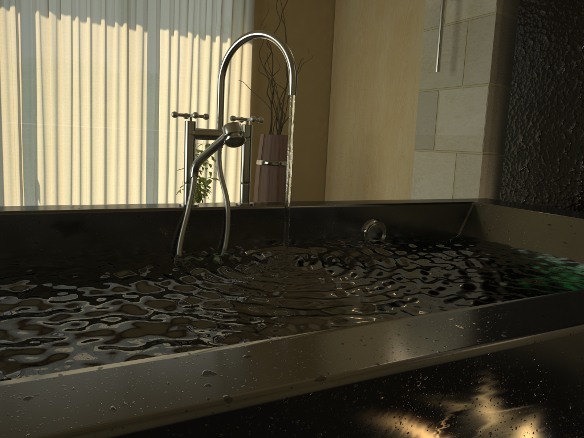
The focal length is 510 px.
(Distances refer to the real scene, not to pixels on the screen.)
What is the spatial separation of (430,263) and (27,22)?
2.81m

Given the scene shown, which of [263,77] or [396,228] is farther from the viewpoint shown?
[263,77]

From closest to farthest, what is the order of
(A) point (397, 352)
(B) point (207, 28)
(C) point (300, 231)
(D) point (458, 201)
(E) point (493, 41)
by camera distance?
(A) point (397, 352)
(C) point (300, 231)
(D) point (458, 201)
(E) point (493, 41)
(B) point (207, 28)

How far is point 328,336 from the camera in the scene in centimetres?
48

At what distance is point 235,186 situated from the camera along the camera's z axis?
3.73 m

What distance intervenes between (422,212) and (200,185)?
1579 mm

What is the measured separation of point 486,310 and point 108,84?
3108mm

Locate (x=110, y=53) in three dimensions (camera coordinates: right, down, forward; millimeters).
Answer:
(-1145, -995, 3186)

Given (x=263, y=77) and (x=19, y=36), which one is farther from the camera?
(x=263, y=77)

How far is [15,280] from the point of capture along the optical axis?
0.99 metres

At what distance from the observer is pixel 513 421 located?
51 cm

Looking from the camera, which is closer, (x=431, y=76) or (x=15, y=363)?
(x=15, y=363)

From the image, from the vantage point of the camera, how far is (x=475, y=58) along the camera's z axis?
234 cm

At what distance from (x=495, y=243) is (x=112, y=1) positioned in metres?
2.73

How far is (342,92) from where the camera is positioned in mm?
3883

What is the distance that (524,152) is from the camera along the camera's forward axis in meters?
2.14

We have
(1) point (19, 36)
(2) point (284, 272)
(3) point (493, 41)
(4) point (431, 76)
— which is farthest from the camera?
(1) point (19, 36)

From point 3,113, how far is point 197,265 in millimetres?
2420

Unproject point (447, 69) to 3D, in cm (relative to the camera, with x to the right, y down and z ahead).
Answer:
(77, -70, 249)

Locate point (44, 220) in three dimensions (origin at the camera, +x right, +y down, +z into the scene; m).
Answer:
(-0.57, 0.02, 1.17)

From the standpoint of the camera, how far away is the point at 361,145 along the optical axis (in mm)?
3683

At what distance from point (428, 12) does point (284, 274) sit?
2.01 m

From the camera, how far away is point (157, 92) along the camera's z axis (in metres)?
3.36
